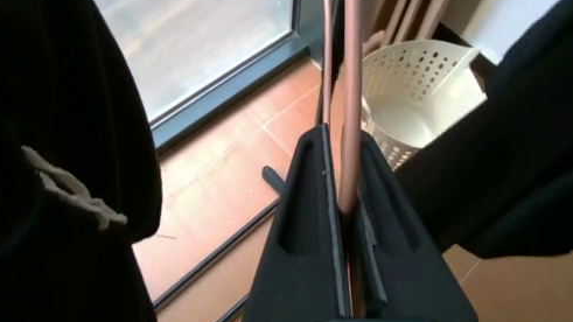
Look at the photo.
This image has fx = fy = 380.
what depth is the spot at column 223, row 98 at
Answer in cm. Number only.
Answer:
134.1
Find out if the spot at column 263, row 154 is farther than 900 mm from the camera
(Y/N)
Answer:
Y
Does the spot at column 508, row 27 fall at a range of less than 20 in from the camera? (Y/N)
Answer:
N
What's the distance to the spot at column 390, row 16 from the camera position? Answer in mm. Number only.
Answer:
1328
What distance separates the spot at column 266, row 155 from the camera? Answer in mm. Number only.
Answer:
1294
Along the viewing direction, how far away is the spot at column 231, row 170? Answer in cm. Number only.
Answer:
127.3
